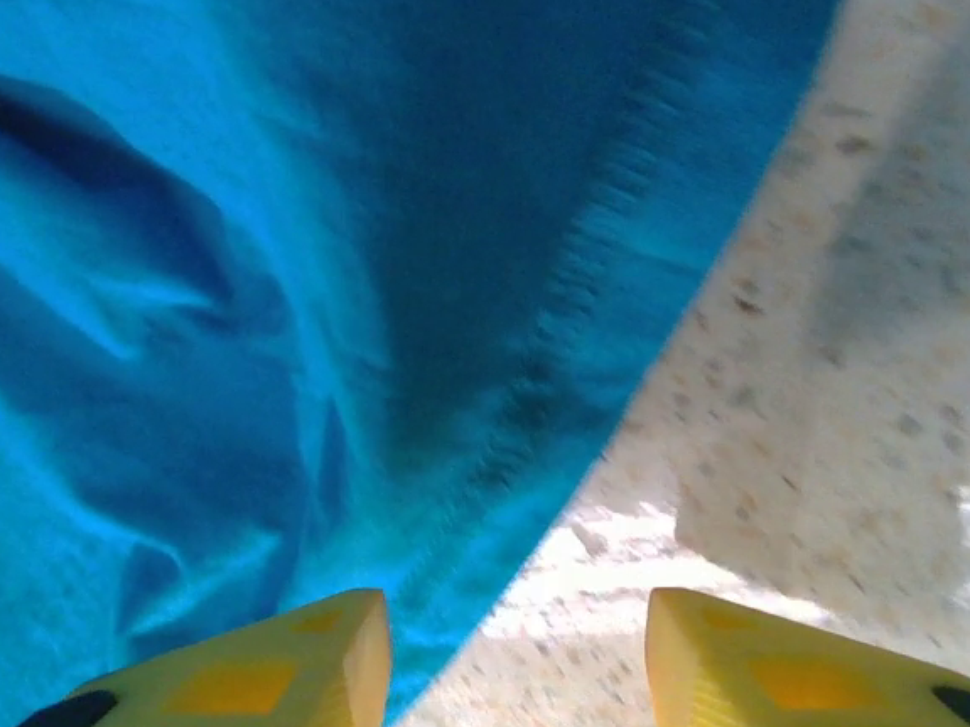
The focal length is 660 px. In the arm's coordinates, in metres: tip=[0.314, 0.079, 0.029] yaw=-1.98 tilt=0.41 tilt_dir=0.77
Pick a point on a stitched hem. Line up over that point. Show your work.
Stitched hem: pixel (572, 304)
Where the gripper would land: (560, 550)
Error right in the picture ≈ 0.003 m
Error up in the picture ≈ 0.043 m
Picture right, in the arm's axes = (cos(yaw), sin(yaw)) = (cos(-1.98), sin(-1.98)) = (-0.398, -0.917)
Picture up, in the arm's axes = (-sin(yaw), cos(yaw)) = (0.917, -0.398)
Move = error right × picture right + error up × picture up = 0.003 × (-0.398, -0.917) + 0.043 × (0.917, -0.398) = (0.038, -0.020) m
Goal = tip + move = (0.314, 0.079) + (0.038, -0.020) = (0.352, 0.059) m
Distance to move = √(0.038² + (-0.020)²) = 0.043 m
Lined up before moving (within 0.02 m)? 0.043 ≥ 0.02, so no
